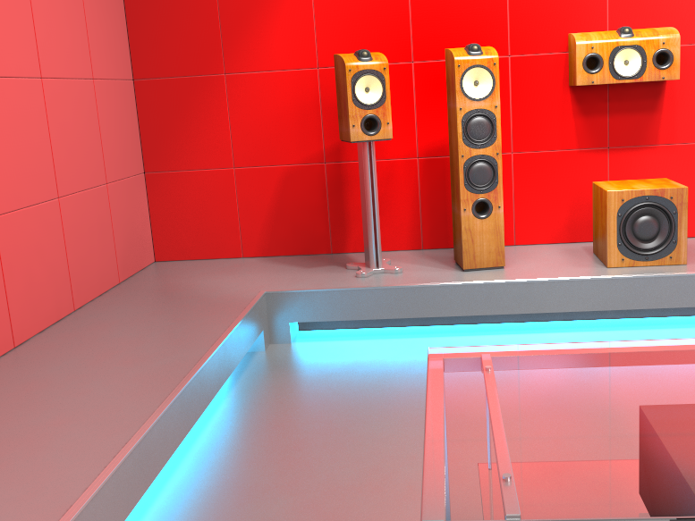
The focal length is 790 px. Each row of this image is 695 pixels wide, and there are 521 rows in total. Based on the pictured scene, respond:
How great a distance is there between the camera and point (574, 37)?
3.80 metres

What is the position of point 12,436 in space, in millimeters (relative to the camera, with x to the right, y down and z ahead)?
(-914, 482, 2225)

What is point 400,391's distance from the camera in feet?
9.82

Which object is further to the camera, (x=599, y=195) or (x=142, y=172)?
(x=142, y=172)

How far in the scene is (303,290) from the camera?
142 inches

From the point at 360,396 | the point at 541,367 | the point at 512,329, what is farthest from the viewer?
the point at 512,329

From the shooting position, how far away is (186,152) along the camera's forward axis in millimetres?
4347

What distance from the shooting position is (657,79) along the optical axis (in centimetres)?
376

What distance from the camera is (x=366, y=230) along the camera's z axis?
3.85 m

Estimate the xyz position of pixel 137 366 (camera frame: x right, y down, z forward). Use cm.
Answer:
(-71, 36, 273)

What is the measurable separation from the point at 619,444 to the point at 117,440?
1.55m

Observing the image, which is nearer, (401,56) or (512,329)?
(512,329)

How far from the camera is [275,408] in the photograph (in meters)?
2.92

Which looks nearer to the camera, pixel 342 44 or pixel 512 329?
pixel 512 329

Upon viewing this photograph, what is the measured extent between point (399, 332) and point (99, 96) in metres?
1.84

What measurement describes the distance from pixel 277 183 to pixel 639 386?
3.38m

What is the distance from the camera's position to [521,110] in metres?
4.09

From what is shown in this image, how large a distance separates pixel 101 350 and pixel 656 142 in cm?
289

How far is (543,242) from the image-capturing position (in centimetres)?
423

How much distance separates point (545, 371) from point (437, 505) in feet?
1.36

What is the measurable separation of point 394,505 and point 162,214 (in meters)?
2.70

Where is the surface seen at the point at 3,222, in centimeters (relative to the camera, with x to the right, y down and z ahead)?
(-127, -14, 300)

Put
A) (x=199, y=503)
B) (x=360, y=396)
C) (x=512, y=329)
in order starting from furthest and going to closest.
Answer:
(x=512, y=329), (x=360, y=396), (x=199, y=503)
